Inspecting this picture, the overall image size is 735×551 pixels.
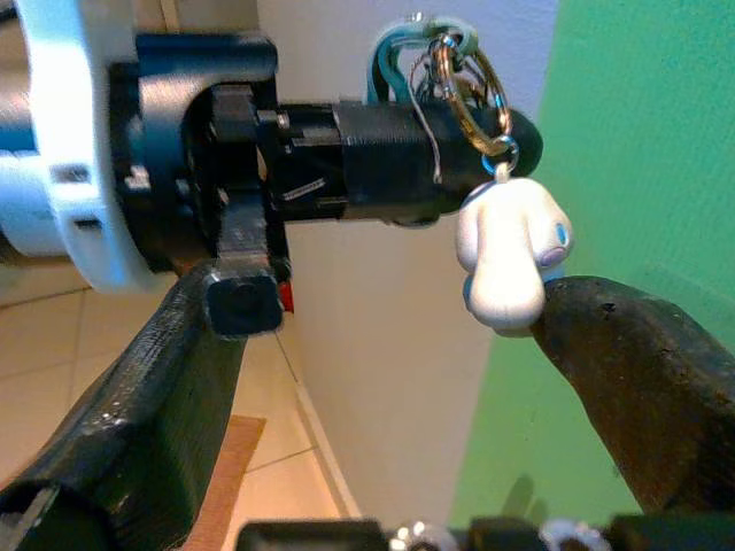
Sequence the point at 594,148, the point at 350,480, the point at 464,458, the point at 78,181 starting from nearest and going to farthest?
the point at 78,181 → the point at 594,148 → the point at 464,458 → the point at 350,480

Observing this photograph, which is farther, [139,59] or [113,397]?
[139,59]

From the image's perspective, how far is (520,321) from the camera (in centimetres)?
9.3

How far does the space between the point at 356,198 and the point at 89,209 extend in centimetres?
6.2

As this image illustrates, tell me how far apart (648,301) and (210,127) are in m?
0.100

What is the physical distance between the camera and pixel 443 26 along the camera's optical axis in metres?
0.116

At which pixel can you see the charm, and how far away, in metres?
(511,258), 0.095 metres

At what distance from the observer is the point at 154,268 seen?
0.118 metres

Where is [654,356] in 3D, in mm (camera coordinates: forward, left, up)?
(69, -46, -13)

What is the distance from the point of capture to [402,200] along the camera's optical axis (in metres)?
0.120

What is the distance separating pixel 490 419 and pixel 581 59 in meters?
0.241

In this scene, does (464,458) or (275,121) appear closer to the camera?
(275,121)

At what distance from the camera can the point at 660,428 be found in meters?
0.067

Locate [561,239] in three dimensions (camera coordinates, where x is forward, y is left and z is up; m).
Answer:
(0.099, -0.045, 0.007)

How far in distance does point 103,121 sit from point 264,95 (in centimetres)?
3.7

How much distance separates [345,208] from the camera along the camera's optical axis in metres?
0.121

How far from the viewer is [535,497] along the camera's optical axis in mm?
291

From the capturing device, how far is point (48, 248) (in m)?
0.105
